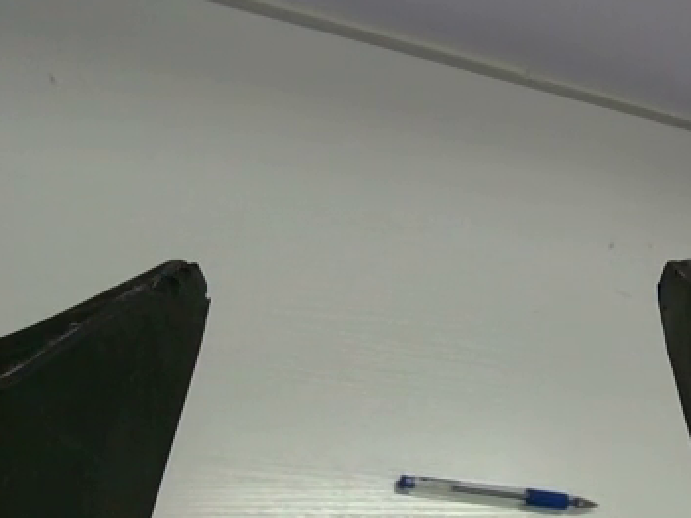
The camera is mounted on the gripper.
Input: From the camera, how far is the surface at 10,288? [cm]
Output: I'd say 46.8 centimetres.
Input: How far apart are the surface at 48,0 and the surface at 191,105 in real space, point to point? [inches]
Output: approx 5.5 inches
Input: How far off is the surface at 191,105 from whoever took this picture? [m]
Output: Its depth is about 0.592 metres.
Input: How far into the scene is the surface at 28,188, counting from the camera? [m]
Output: 0.510 metres or so.
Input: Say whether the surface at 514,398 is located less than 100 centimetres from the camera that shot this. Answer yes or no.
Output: yes
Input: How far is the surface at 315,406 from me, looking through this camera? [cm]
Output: Approximately 48.2 centimetres.
